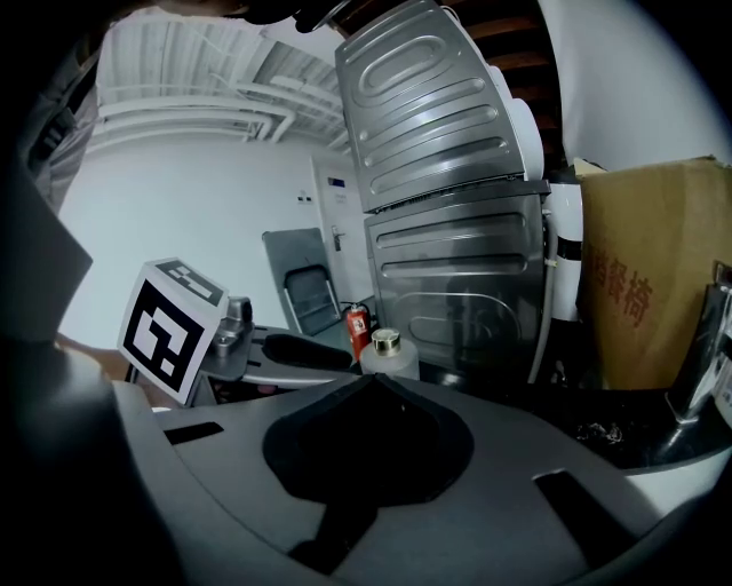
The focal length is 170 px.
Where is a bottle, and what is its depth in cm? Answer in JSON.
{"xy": [390, 355], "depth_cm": 16.9}
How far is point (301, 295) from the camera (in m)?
1.629
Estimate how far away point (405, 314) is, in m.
0.561
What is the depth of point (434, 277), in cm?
46.2
